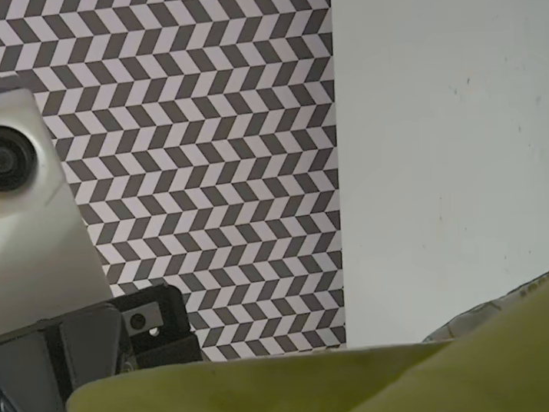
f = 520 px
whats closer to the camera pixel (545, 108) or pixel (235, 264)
pixel (545, 108)
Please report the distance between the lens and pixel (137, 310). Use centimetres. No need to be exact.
20 centimetres
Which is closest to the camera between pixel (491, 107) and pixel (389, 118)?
pixel (491, 107)
